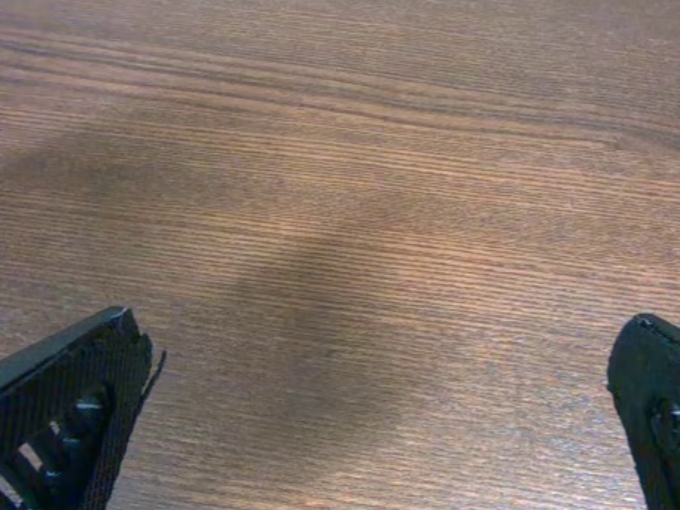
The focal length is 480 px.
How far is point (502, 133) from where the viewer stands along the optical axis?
0.256 meters

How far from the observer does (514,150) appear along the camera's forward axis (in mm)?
250

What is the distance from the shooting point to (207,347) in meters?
0.208

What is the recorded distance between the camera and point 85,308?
22.0cm

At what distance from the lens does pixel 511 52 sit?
28.7cm

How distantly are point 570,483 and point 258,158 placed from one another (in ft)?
0.672

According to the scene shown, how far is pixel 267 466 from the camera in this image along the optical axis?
18.4 cm

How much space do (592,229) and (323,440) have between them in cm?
15.8

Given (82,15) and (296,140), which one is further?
(82,15)

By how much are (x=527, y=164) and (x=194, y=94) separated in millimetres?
188

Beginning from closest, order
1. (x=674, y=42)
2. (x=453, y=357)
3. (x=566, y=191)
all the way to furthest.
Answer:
(x=453, y=357) → (x=566, y=191) → (x=674, y=42)

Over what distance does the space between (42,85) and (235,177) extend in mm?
137

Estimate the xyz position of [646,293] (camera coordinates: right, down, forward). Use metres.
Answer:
(0.140, 0.018, 0.208)

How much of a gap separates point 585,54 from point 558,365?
0.202 m

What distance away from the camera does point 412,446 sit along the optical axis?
184 millimetres

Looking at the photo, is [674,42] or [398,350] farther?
[674,42]

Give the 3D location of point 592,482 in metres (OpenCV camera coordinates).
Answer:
(0.096, 0.086, 0.173)

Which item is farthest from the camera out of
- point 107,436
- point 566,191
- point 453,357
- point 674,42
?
point 674,42

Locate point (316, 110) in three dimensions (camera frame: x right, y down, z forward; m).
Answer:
(-0.013, -0.080, 0.270)

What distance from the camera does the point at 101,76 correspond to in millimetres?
291

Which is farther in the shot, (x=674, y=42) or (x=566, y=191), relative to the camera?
(x=674, y=42)

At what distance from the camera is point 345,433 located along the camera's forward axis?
188 millimetres

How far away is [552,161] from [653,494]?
195mm
